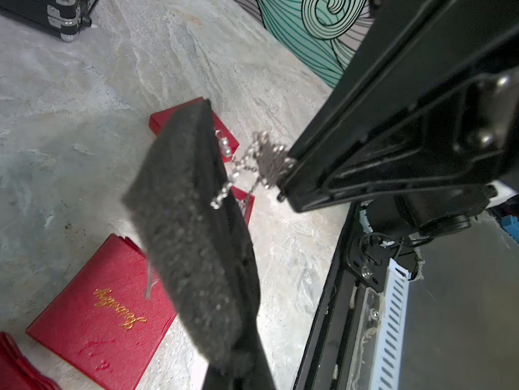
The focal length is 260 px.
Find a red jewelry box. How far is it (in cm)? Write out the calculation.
Location: (101, 325)
Opposite edges: (71, 281), (159, 343)
Apparent size = sqrt((159 - 71)**2 + (343 - 281)**2) = 108 px
Actual size ~ 8.2 cm
Depth = focal length * actual size / apparent size = 260 * 8.2 / 108 = 19.7 cm
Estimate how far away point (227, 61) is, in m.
0.457
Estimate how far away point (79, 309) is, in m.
0.195
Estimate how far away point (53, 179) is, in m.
0.260
